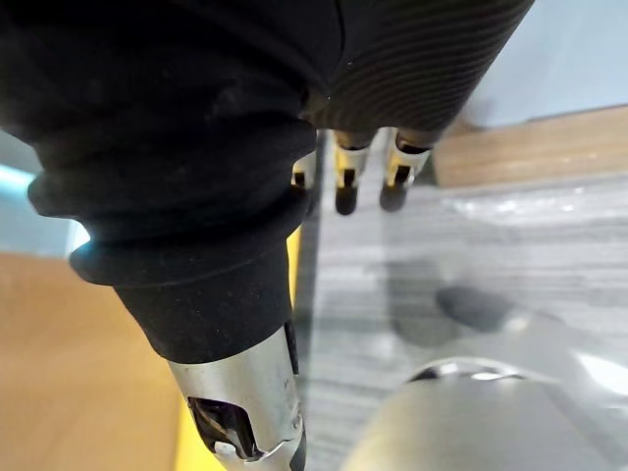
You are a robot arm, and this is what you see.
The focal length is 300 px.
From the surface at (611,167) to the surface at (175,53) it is 622 mm.
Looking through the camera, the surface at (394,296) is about 565 mm away.
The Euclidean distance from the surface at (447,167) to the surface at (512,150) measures 88 mm.
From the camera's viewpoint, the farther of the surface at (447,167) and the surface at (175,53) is the surface at (447,167).
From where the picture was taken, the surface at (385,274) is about 577 mm away.
